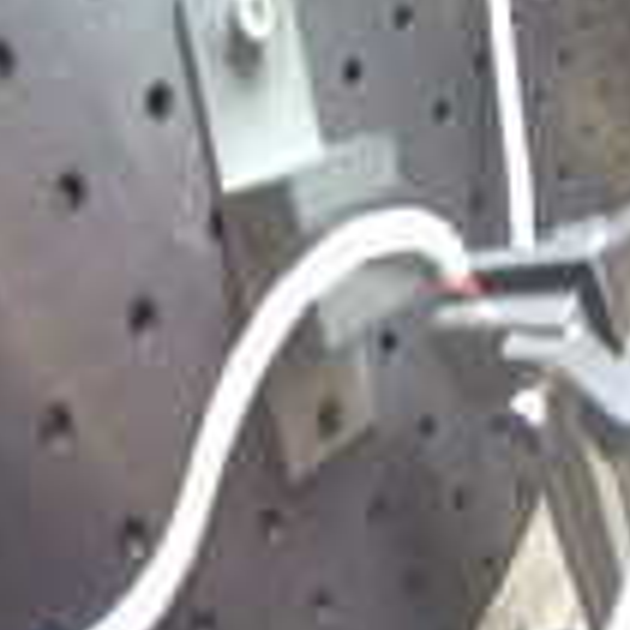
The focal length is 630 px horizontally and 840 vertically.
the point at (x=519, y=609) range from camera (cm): 92.7
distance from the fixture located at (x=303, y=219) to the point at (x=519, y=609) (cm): 94.7
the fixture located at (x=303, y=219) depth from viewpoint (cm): 11.6
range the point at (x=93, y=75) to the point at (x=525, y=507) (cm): 17.3
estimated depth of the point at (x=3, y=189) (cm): 10.9
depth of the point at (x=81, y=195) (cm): 12.1
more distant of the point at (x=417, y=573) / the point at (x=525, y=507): point at (x=525, y=507)
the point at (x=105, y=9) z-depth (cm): 12.0
